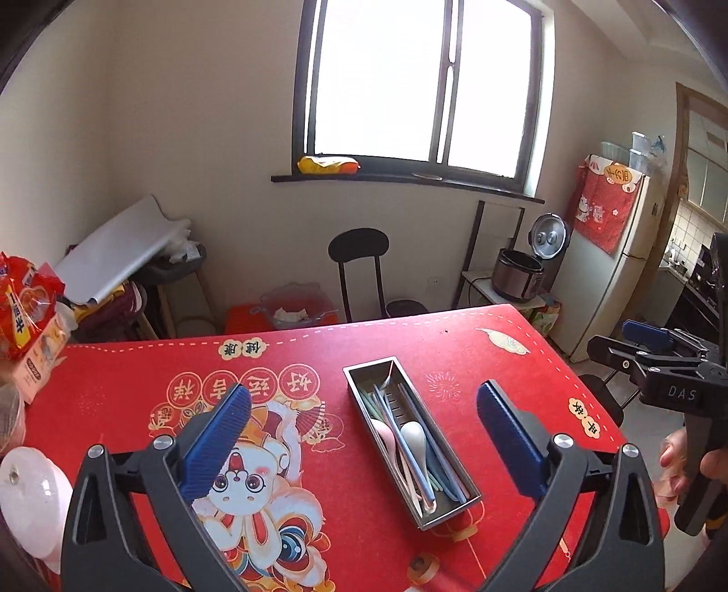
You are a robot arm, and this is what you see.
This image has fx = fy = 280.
### whats closer to the camera point (x=538, y=238) or point (x=197, y=481)
1. point (x=538, y=238)
2. point (x=197, y=481)
2

### Is point (x=270, y=260) nearer than 260 cm to the camera or not?
1. Yes
2. No
1

### Calculate the distance from point (x=322, y=332) to point (x=538, y=238).
1. 142 cm
2. 257 cm
1

### need distance point (x=554, y=361) to point (x=197, y=481)
1. 129 cm
2. 234 cm
3. 71 cm
4. 424 cm
3

### Depth reading at point (x=322, y=332)?
1. 92 cm
2. 59 cm
2

### what is distance of point (x=433, y=140) to the camera
1. 57 cm
2. 121 cm
2

